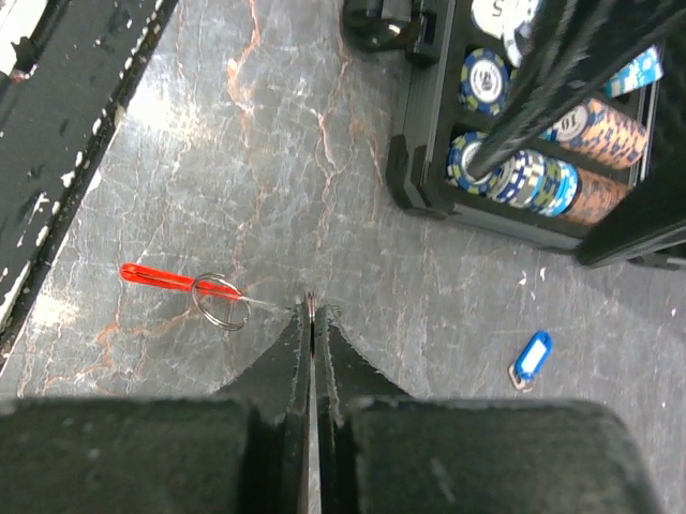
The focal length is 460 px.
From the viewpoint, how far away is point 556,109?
14.0 centimetres

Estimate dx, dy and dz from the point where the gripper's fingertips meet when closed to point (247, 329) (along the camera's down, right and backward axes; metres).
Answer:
(0.029, -0.051, -0.143)

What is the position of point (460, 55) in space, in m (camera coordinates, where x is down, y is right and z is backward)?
(-0.126, 0.073, -0.293)

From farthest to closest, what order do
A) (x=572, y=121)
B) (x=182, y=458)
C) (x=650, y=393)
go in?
1. (x=650, y=393)
2. (x=572, y=121)
3. (x=182, y=458)

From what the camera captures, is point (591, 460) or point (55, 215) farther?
point (55, 215)

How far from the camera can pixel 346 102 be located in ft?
1.053

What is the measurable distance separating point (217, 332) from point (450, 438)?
0.875 ft

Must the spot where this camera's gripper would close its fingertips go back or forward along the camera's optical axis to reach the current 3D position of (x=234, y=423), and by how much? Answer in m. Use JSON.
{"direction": "back", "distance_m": 0.116}

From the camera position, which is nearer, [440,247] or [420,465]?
[420,465]

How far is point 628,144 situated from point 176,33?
0.325 m

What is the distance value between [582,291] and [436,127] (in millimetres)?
249

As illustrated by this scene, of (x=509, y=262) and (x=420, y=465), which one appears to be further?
(x=509, y=262)

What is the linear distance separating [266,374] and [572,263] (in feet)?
1.344

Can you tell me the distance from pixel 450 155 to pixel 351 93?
0.270ft

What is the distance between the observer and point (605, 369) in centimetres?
45.6

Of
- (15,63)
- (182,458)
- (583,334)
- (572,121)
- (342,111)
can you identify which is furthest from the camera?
(583,334)

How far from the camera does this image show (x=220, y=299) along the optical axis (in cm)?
28.3

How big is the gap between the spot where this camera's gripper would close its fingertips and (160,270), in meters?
0.152

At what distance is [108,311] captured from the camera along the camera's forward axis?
25.4 centimetres

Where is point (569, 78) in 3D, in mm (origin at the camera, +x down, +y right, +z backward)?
(-50, 63, -132)

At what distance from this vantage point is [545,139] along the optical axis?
1.089ft

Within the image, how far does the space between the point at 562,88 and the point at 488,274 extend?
0.263 m

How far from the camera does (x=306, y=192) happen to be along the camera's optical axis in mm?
308

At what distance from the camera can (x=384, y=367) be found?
340 millimetres

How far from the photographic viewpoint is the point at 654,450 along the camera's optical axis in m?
0.497

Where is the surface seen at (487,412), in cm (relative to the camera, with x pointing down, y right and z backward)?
(1.1, 1.0, -3.4)

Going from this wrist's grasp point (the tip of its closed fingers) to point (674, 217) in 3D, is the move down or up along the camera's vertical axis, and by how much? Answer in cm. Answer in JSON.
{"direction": "up", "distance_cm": 3.0}
